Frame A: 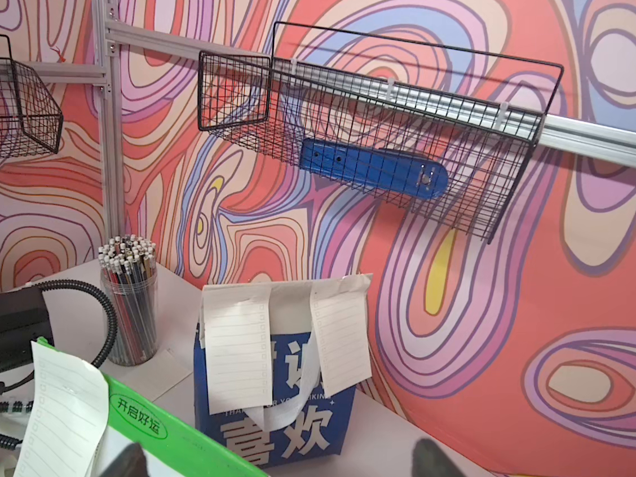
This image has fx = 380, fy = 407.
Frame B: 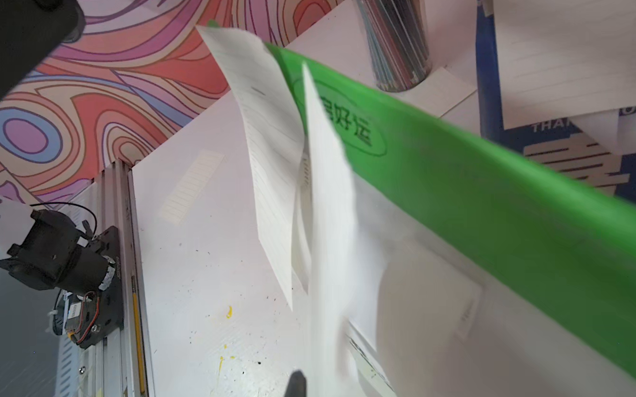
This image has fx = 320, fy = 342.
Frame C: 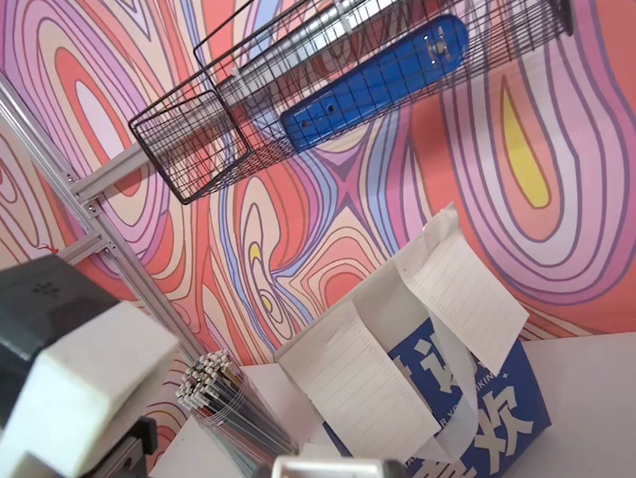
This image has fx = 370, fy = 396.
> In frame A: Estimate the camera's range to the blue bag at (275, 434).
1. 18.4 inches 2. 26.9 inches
1.
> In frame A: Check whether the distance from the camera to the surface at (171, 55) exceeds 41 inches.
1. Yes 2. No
2.
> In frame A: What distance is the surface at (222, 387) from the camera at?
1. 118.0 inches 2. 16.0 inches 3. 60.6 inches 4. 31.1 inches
2.
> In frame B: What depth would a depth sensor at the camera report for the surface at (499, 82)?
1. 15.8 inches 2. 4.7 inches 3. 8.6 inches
3.
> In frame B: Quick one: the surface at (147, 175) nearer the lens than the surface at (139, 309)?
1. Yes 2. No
2.
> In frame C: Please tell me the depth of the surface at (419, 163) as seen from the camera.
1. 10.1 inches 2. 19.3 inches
2.
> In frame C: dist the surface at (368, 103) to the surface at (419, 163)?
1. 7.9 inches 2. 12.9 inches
1.
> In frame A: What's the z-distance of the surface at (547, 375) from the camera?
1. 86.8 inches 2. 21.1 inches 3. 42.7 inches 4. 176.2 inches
2.
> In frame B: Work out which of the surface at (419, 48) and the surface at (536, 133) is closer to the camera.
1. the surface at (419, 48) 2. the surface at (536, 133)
2.
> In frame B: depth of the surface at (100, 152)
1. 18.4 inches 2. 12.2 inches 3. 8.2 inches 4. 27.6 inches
4.
